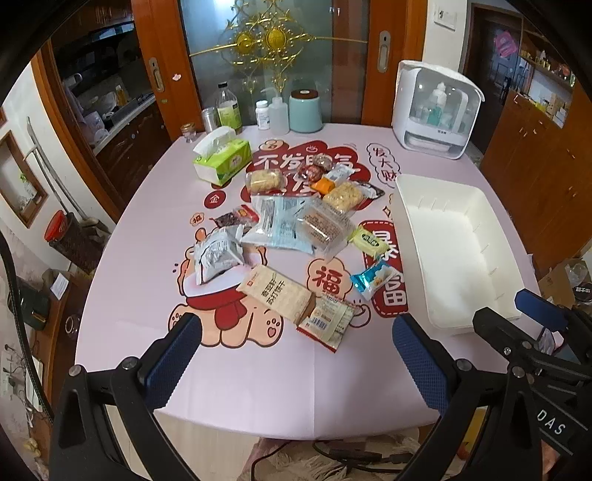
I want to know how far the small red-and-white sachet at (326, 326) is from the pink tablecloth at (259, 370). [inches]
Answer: Approx. 4.8 inches.
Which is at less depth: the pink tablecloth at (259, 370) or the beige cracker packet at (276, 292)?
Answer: The pink tablecloth.
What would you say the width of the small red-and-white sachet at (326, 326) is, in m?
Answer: Approx. 0.059 metres.
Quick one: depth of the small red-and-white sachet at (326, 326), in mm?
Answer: Approx. 327 millimetres.
